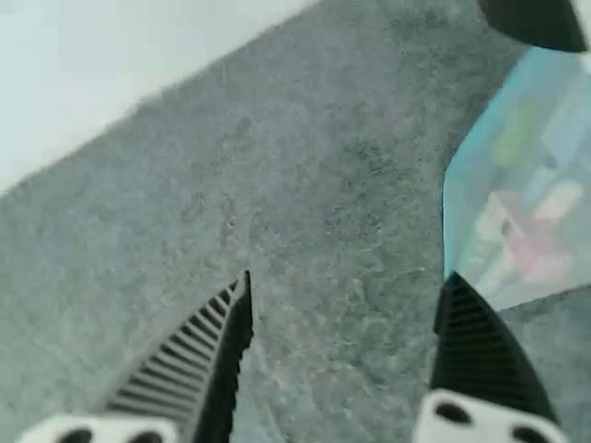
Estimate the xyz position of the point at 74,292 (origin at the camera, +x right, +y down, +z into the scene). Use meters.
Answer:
(-0.202, 0.065, 0.383)

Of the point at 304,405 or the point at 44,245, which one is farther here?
the point at 44,245

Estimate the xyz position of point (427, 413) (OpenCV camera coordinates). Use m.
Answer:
(0.022, 0.033, 0.071)

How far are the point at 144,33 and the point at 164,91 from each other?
0.06 meters

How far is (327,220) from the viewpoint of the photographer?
359 millimetres

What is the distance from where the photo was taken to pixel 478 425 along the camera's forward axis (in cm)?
6.8

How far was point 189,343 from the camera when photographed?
9.4 centimetres

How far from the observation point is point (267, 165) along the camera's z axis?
1.267ft

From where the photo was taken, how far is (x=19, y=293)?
39.3 cm

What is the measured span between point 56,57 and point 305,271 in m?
0.32

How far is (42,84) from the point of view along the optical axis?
420mm

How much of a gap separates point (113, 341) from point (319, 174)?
230 mm

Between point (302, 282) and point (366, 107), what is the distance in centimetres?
17.1

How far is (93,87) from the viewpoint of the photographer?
44.5 cm

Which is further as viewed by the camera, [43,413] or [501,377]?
[43,413]

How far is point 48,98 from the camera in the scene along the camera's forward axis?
43.2 centimetres

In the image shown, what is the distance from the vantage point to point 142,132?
0.42 metres

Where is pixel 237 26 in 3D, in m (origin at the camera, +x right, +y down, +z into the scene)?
(-0.060, -0.204, 0.440)

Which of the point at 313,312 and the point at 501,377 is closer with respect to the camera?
the point at 501,377

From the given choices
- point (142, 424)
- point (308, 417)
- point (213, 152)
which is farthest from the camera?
point (213, 152)

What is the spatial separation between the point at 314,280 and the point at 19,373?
0.902 feet

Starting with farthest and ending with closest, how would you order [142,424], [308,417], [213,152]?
[213,152] → [308,417] → [142,424]

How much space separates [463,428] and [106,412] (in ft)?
0.20
